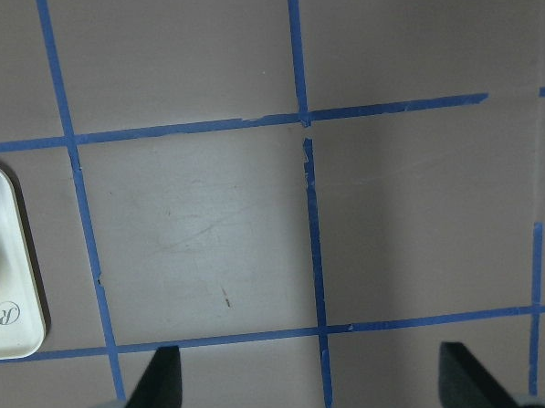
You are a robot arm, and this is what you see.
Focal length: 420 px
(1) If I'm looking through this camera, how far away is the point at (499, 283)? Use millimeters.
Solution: 470 millimeters.
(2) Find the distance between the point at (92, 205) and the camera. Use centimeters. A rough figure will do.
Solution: 45 centimeters.
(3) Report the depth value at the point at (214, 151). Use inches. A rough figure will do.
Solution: 17 inches.
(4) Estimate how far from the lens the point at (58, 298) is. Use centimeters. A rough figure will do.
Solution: 47 centimeters.
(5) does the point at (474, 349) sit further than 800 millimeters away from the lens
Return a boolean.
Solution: False
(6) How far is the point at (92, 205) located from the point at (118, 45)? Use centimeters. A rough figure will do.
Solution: 17 centimeters.
